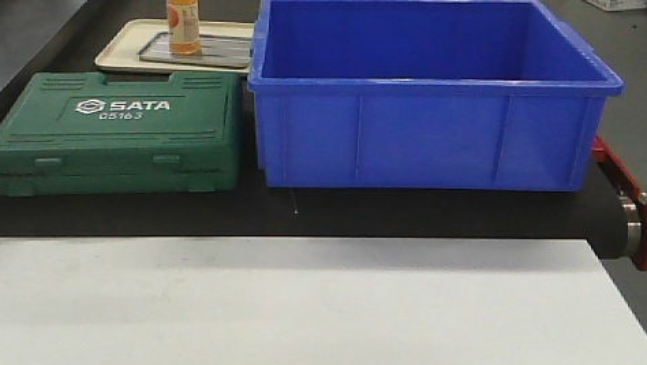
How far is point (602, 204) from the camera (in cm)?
93.9
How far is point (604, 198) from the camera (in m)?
0.945
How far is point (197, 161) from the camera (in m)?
0.916
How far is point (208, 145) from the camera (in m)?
0.923
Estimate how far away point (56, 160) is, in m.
0.910
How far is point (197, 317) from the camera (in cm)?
78.7
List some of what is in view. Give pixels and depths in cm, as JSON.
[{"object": "grey metal tray", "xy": [216, 49], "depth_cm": 138.7}, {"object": "orange juice bottle", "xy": [182, 6], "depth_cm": 131.7}, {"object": "beige plastic tray", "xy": [124, 52], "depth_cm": 138.0}, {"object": "large blue plastic bin", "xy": [366, 95], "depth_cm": 86.3}, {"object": "green SATA tool case", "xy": [53, 134], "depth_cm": 94.4}]
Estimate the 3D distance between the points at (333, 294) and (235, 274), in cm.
12.8
